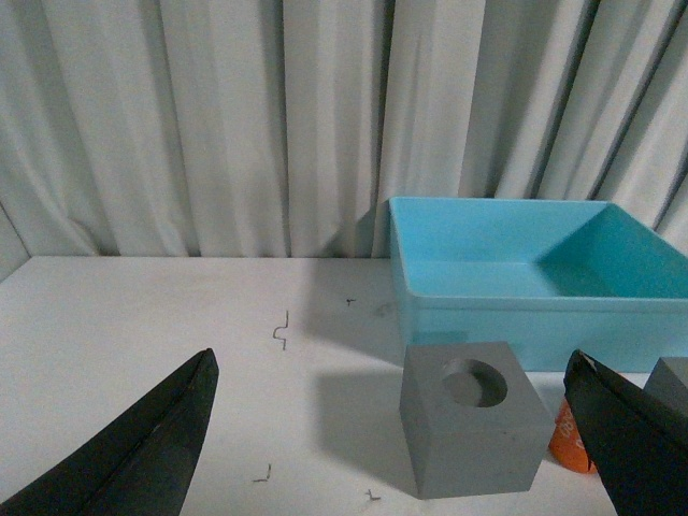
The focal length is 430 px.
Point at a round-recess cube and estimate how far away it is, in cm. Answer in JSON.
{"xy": [472, 431], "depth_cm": 29.0}
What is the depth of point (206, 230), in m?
0.616
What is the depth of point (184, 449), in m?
0.084
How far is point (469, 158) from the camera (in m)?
0.572
